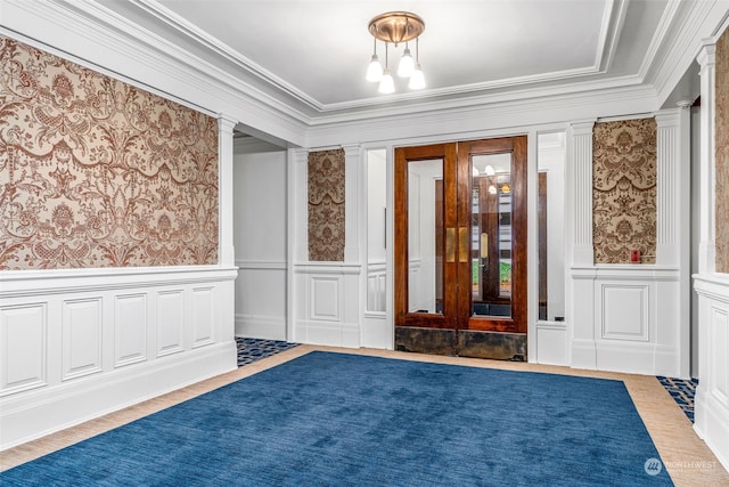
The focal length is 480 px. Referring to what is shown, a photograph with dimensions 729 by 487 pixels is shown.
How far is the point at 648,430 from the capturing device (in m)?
3.09

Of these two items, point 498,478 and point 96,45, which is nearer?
point 498,478

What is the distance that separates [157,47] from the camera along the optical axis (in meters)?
3.67

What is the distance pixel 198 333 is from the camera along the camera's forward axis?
4.32m

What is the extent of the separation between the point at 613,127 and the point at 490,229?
1.55 meters

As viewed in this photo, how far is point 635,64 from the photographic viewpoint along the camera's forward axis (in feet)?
13.8

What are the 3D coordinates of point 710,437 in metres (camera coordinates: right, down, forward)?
(2.04, 1.14, 2.83)

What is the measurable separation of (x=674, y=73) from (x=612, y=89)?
2.91 feet

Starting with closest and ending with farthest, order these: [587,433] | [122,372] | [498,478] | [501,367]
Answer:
[498,478] < [587,433] < [122,372] < [501,367]

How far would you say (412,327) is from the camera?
5.50 metres

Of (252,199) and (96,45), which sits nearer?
(96,45)

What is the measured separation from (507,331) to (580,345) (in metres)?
0.71

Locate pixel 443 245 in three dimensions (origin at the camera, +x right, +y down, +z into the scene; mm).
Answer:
(887, 26, 5387)

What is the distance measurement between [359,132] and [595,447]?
418 centimetres

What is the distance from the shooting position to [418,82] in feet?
11.4

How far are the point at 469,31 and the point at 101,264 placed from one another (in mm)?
3219

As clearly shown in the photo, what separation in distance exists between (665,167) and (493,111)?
173cm

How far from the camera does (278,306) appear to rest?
20.3 feet

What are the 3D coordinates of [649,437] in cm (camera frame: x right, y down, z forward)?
(176, 119, 297)

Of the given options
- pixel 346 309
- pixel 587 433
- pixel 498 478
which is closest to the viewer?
pixel 498 478

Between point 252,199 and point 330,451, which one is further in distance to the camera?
point 252,199

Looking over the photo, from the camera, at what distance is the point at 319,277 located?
5.97 metres

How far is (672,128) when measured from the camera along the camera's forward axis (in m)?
4.52
